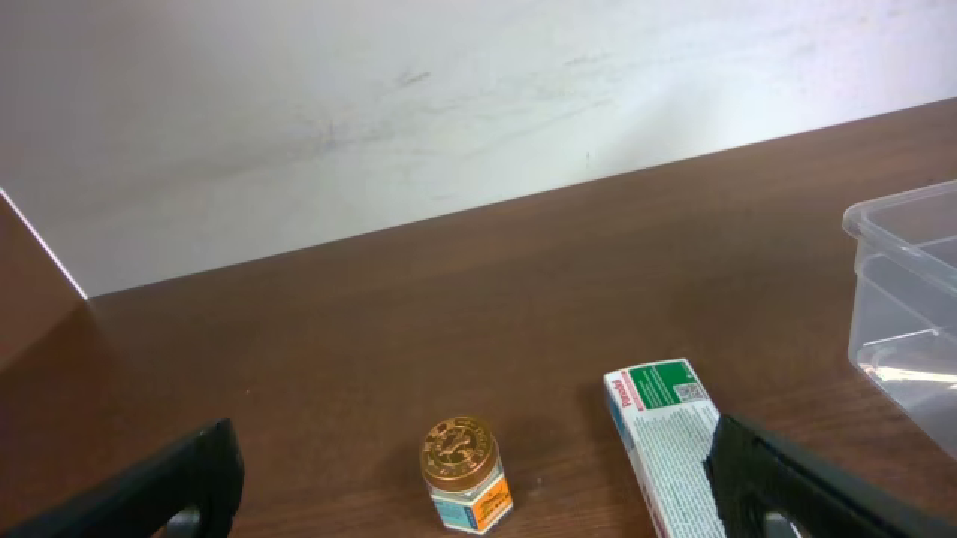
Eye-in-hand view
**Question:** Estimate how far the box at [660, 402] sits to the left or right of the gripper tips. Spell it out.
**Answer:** Ten centimetres right.

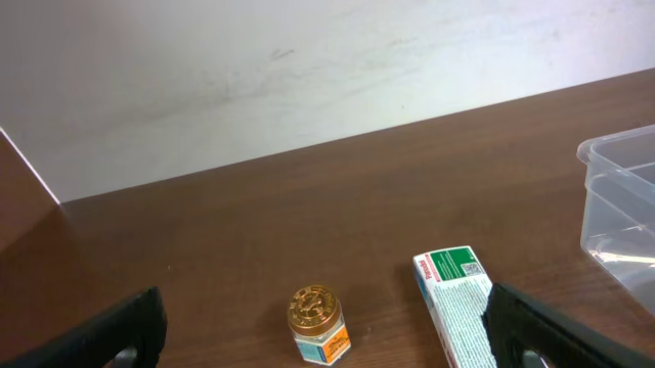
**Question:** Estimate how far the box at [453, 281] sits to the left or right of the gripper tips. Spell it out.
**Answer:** Ten centimetres right.

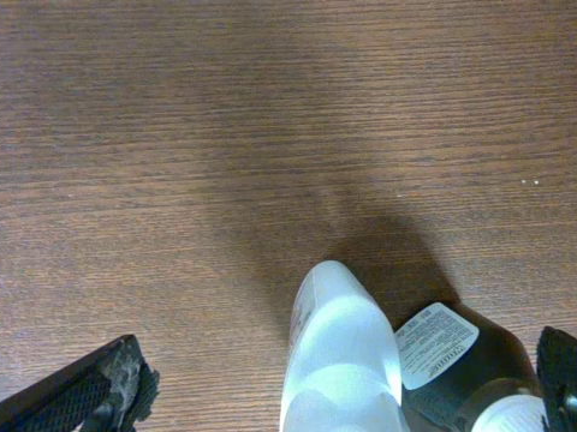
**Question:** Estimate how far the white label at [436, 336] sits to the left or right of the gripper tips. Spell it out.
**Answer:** Five centimetres right.

